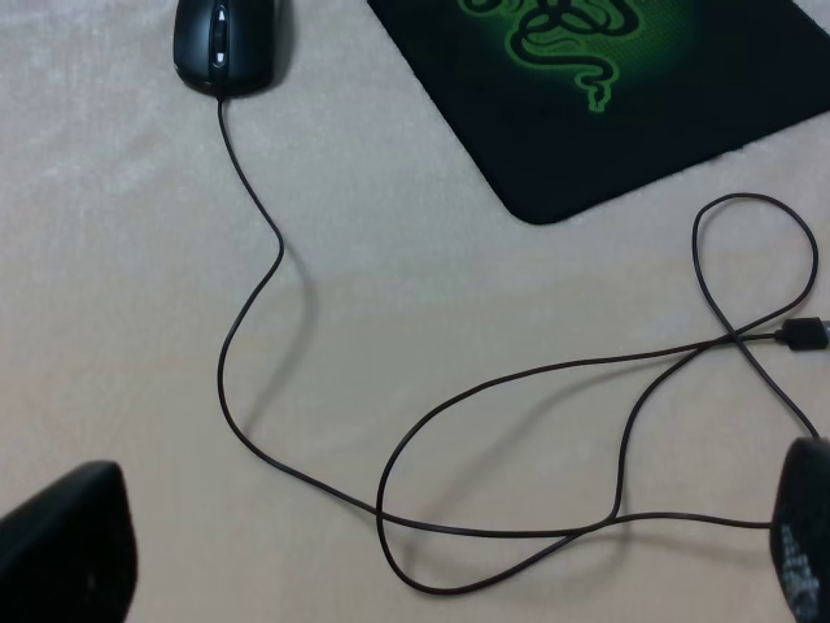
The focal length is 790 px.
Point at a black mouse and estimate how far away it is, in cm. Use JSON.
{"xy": [223, 38], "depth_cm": 45.5}
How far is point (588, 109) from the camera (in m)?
0.46
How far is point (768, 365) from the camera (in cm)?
37.8
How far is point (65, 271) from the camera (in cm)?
40.0
